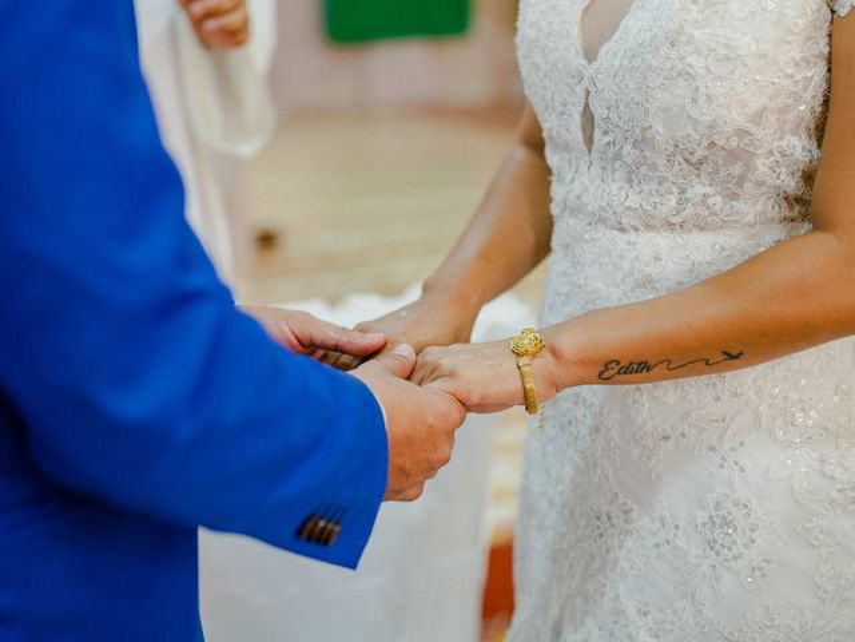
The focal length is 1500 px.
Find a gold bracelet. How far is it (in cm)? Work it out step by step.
Pixel: (524, 365)
Edge pixels: (524, 329), (539, 430)
Span in the image = √((539 - 524)² + (430 - 329)²) = 102 px
True span ≈ 7.2 cm
Depth = focal length · true span / span in the image = 1500 · 7.2 / 102 = 105.9 cm
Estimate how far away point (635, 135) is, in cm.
106.3
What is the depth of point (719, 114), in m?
1.011
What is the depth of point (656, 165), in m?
1.064
